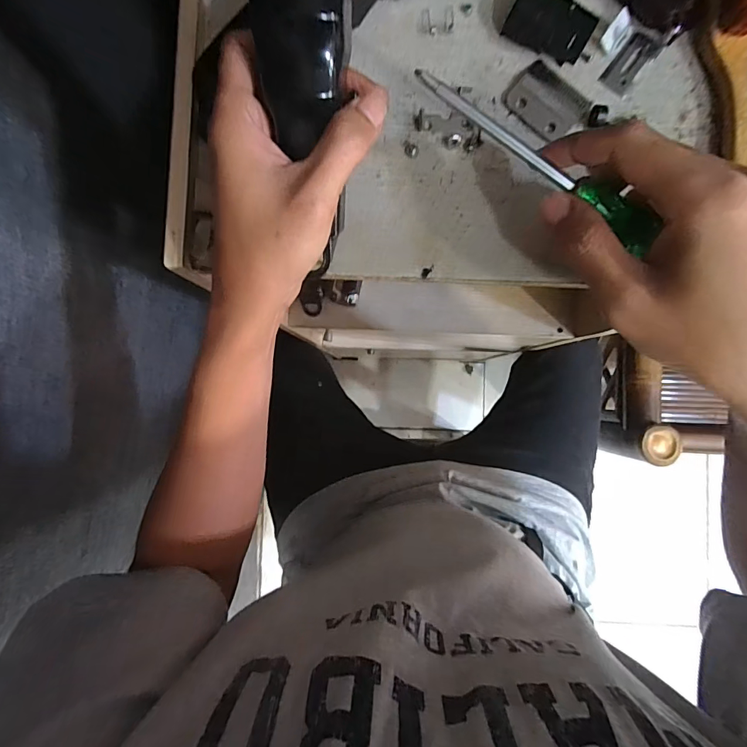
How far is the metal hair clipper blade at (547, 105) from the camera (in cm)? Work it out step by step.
Opposite edges: (514, 76), (578, 130)
Real size ≈ 5.4 cm
Apparent size = sqrt((578 - 514)^2 + (130 - 76)^2) = 84 px
Focal length ≈ 420 px
Depth = focal length * real size / apparent size = 420 * 5.4 / 84 = 27.0 cm
